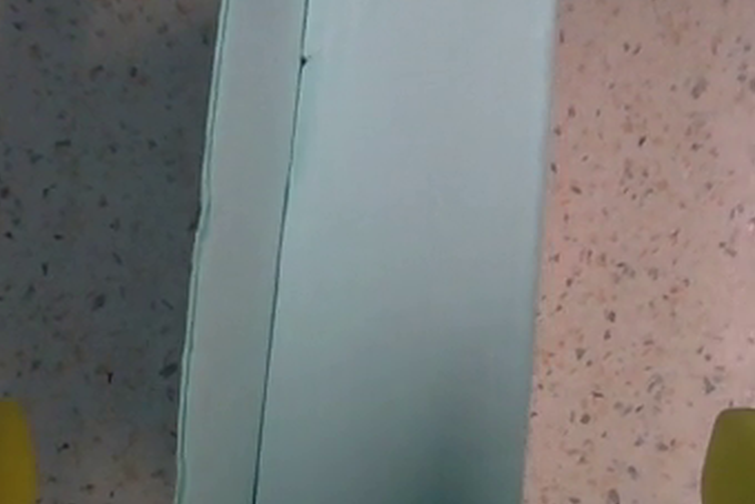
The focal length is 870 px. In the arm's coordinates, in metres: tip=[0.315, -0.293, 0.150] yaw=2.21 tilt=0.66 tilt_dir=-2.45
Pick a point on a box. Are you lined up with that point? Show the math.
Box: pixel (400, 227)
Where the gripper would land, going straight down: (377, 413)
Gap right in the image ≈ 0.003 m
Gap up in the image ≈ 0.028 m
Image right, in the arm's axes = (cos(yaw), sin(yaw)) = (cos(2.21), sin(2.21)) = (-0.597, 0.803)
Image up, in the arm's axes = (-sin(yaw), cos(yaw)) = (-0.803, -0.597)
Move = gap right × image right + gap up × image up = 0.003 × (-0.597, 0.803) + 0.028 × (-0.803, -0.597) = (-0.024, -0.014) m
Goal = tip + move = (0.315, -0.293) + (-0.024, -0.014) = (0.291, -0.307) m
Distance to move = √((-0.024)² + (-0.014)²) = 0.028 m
Lined up (within 0.02 m)? 0.028 ≥ 0.02, so no
